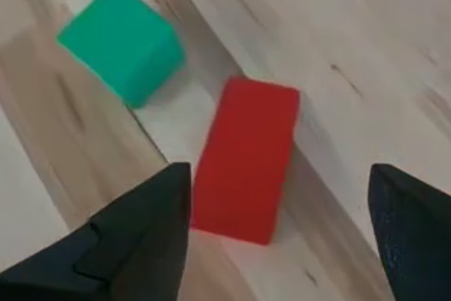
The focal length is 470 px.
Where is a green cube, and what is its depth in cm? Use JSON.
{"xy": [121, 43], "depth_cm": 16.4}
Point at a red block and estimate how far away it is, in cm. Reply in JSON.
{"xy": [245, 159], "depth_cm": 16.2}
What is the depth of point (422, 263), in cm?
8.2
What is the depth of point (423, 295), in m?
0.082
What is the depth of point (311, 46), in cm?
19.2
